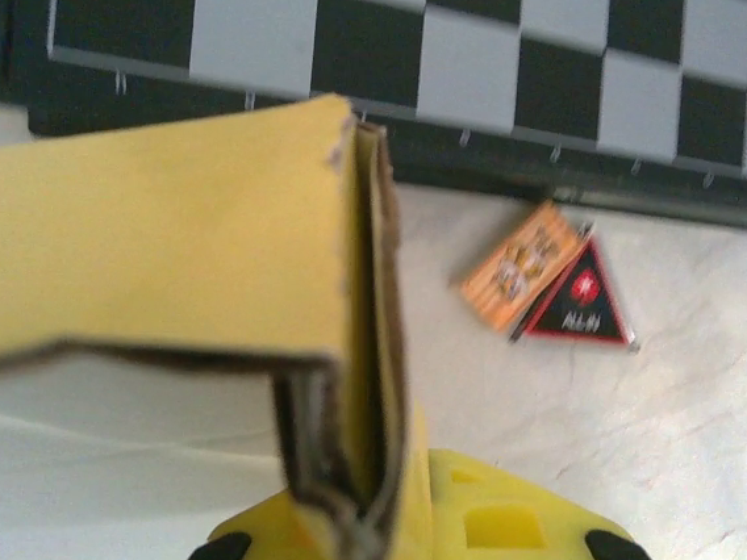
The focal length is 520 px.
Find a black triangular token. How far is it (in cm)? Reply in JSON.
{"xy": [579, 309], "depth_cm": 25.0}
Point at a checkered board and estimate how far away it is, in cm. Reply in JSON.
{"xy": [691, 69], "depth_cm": 22.7}
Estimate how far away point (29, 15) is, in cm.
15.6
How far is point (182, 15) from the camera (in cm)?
16.8
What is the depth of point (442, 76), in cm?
19.4
